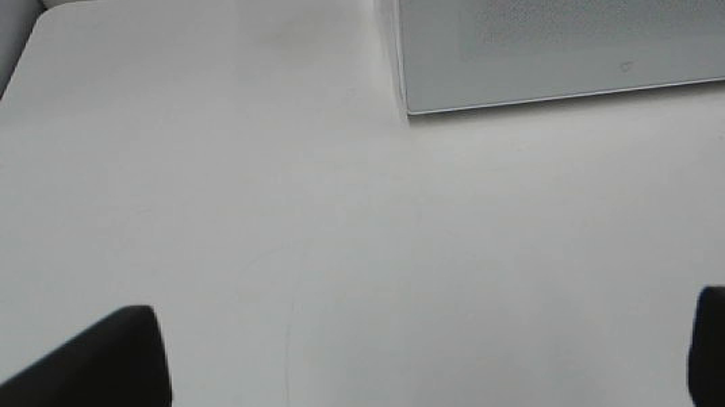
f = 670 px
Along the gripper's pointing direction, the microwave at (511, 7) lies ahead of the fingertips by 38 cm.
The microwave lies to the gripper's right.
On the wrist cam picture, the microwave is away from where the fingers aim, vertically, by 4 cm up.
